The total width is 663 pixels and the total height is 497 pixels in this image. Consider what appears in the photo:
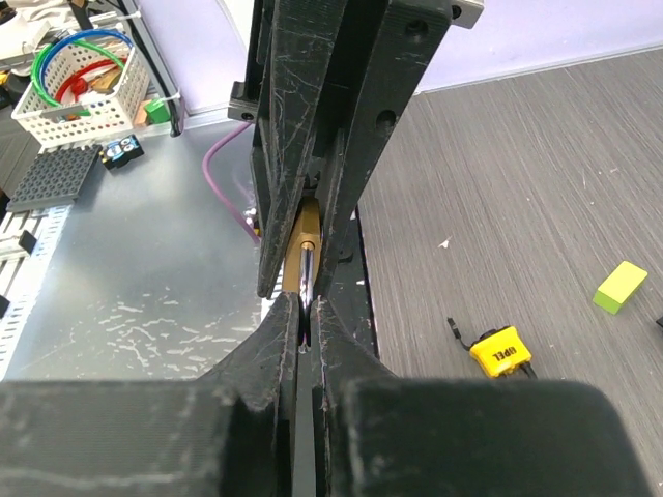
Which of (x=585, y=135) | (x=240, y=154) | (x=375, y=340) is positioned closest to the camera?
(x=375, y=340)

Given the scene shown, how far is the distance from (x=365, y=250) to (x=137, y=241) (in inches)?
13.27

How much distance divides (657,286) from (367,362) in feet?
1.700

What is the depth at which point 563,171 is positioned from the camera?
1.965ft

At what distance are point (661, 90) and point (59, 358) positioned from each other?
906mm

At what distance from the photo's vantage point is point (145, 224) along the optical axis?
668 millimetres

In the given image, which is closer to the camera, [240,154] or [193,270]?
[193,270]

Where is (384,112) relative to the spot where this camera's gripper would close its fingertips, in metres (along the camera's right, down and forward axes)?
(0.028, -0.067, 0.016)

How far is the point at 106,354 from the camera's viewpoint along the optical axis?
0.536 meters

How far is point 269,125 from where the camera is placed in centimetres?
16.9

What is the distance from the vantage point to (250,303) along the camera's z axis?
54.9 cm

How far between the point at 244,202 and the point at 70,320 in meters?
0.284

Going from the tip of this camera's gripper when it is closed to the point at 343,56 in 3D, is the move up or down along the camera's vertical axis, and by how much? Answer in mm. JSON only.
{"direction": "up", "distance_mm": 89}

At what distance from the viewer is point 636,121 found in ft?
2.073

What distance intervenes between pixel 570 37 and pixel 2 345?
39.01 inches

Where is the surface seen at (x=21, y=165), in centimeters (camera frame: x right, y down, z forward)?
(-165.9, -44.6, 231.1)

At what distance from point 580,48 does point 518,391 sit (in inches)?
35.33

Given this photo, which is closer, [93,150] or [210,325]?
[210,325]

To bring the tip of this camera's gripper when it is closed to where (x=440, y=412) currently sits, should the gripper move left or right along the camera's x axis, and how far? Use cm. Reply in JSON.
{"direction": "right", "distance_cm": 1.7}

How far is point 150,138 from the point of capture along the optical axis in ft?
2.649

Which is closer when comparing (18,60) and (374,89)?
(374,89)

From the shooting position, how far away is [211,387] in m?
0.034

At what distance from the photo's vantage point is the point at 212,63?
76.0 cm

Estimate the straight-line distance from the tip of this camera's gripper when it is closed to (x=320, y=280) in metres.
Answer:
0.034

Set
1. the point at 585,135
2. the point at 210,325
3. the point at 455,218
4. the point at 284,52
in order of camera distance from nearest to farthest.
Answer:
1. the point at 284,52
2. the point at 210,325
3. the point at 455,218
4. the point at 585,135

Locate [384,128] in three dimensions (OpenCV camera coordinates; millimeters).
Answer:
(20, -45, 168)

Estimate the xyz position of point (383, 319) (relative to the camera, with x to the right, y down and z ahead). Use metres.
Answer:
(0.059, 0.080, 0.510)
